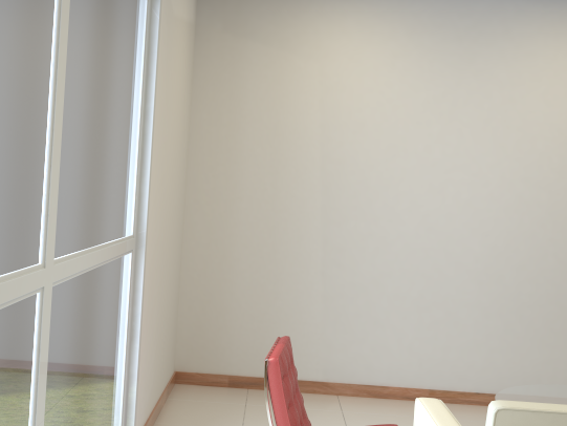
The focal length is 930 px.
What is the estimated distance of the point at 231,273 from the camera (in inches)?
288

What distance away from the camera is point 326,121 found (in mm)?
7289

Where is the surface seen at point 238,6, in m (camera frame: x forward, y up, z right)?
(7.26, 1.62, -0.36)

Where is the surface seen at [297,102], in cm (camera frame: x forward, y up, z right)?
(728, 87, 10)

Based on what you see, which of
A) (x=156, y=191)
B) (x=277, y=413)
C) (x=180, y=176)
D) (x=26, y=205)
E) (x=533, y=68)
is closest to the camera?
(x=26, y=205)

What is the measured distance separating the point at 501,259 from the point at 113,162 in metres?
3.91

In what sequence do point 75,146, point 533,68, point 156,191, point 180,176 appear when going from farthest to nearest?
1. point 533,68
2. point 180,176
3. point 156,191
4. point 75,146

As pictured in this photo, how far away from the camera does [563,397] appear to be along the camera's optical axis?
5875mm

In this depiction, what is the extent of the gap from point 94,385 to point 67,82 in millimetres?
1584

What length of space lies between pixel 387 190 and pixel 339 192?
0.38 m

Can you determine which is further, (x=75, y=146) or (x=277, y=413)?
(x=277, y=413)

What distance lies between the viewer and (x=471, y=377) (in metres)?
7.35

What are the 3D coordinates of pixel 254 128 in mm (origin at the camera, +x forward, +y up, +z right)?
(7286, 665, -233)

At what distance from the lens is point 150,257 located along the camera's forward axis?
5430 mm

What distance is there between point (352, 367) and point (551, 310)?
1.60m

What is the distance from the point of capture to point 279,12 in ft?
23.8

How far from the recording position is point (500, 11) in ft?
23.9

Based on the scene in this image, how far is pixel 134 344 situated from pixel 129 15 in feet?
6.04

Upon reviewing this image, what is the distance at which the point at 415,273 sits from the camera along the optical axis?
24.0 ft

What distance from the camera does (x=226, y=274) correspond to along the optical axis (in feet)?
24.0

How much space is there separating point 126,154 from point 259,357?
9.95ft

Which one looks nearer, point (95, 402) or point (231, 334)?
point (95, 402)

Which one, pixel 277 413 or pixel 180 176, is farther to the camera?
pixel 180 176
